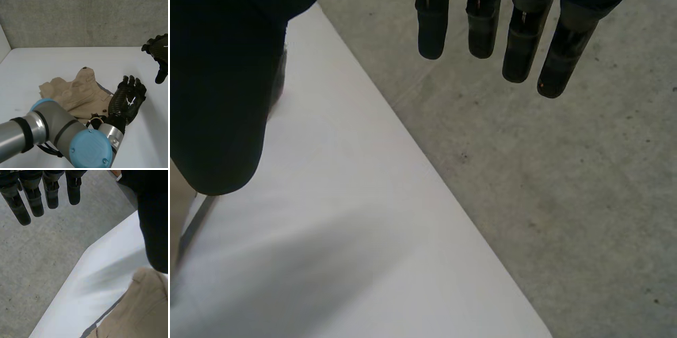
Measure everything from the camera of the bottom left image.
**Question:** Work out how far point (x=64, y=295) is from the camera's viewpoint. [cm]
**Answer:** 58.5 cm

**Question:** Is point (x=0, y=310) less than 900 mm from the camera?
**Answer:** yes

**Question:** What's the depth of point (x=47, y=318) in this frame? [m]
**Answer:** 0.551 m

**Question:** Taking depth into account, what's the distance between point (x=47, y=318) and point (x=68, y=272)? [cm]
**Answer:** 30.1 cm

